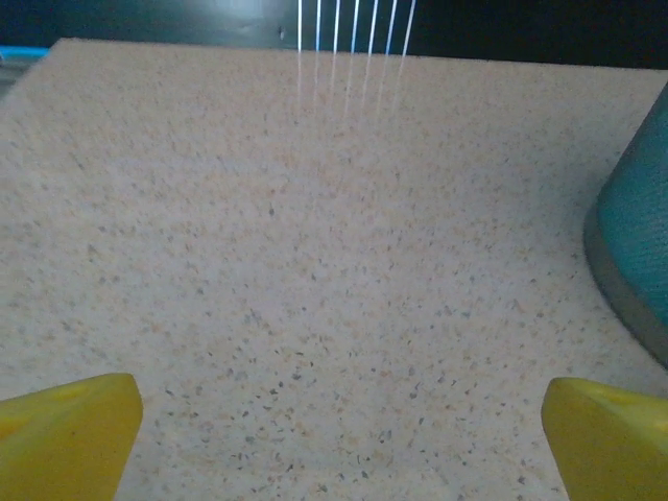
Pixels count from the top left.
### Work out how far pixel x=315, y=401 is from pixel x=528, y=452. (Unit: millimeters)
About 92 millimeters.

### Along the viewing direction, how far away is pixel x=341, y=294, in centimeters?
It's about 21.6 centimeters away.

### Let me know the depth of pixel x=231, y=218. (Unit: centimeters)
24.8 centimeters.

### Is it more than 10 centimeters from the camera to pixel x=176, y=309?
Yes.

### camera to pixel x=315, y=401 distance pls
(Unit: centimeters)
Pixel x=315, y=401 sits about 17.7 centimeters away.

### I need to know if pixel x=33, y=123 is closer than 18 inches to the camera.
Yes.

